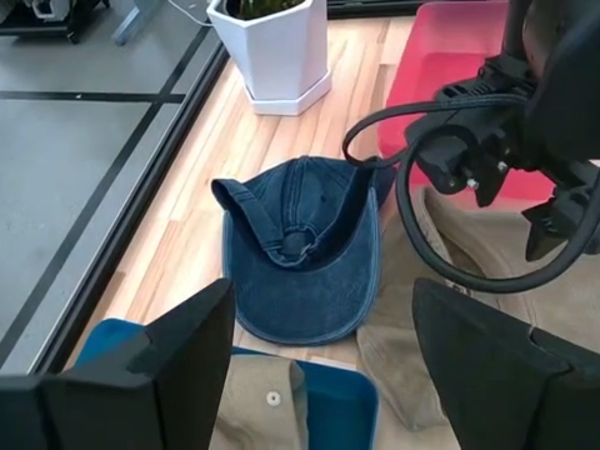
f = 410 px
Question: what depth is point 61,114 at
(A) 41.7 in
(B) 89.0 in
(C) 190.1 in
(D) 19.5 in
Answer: B

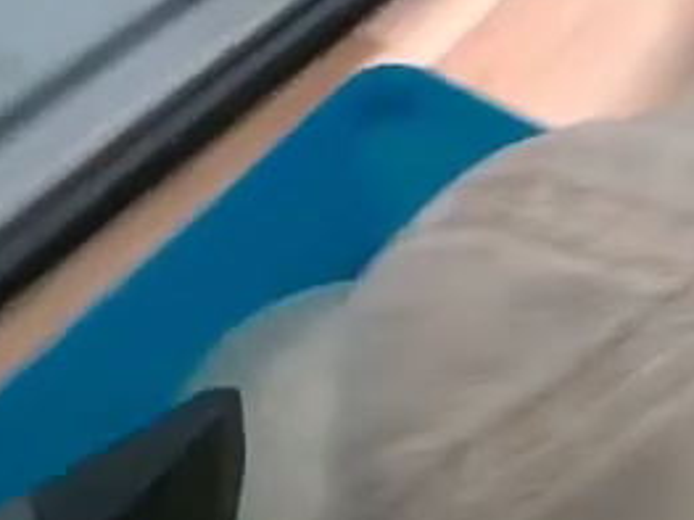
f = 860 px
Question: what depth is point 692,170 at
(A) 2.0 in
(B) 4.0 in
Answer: B

